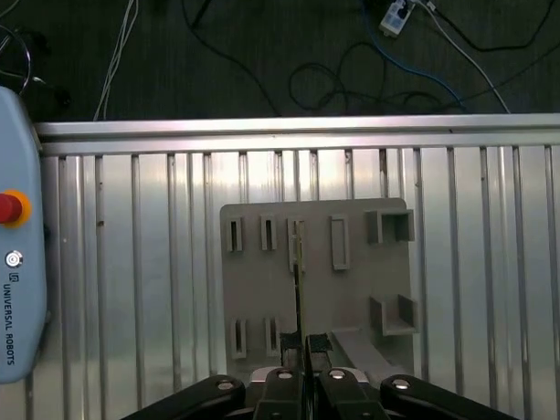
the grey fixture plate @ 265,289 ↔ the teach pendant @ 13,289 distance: 250 mm.
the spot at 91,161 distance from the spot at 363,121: 307 mm.
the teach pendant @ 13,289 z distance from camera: 353 mm.
